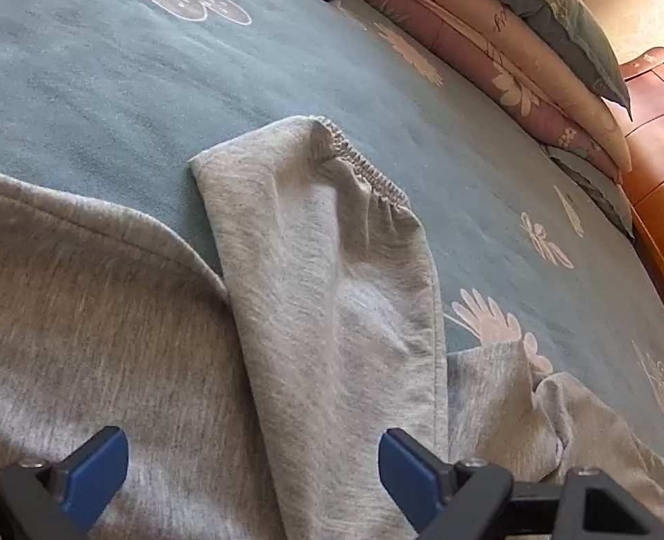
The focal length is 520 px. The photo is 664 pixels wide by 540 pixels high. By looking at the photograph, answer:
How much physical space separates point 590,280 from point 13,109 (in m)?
0.73

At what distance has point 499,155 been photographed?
75.7cm

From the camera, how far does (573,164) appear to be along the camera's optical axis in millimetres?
1160

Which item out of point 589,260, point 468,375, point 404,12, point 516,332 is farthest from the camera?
point 404,12

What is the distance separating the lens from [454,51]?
981 millimetres

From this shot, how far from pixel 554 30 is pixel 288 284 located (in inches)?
40.84

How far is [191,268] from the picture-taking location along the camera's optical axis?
213 millimetres

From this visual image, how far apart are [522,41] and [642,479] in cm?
88.8

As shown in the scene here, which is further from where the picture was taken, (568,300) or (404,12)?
(404,12)

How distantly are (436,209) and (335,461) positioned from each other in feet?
1.01

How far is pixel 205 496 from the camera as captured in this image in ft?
0.55

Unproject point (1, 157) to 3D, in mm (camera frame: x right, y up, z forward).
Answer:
(-148, 55, 197)

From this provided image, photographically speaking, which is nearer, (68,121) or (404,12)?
(68,121)

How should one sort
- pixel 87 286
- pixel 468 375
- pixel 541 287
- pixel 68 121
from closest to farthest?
1. pixel 87 286
2. pixel 68 121
3. pixel 468 375
4. pixel 541 287

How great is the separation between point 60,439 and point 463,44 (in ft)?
3.43

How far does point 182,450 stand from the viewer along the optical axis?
172 millimetres

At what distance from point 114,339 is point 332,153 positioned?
184mm

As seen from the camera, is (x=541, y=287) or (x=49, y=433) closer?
(x=49, y=433)

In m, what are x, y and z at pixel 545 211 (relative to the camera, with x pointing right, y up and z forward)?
(0.323, 0.092, 0.732)

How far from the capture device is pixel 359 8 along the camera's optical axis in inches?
32.28

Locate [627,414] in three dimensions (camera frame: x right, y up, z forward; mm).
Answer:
(353, -157, 519)

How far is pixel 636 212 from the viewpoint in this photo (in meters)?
1.31

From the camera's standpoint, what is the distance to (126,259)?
19.6cm
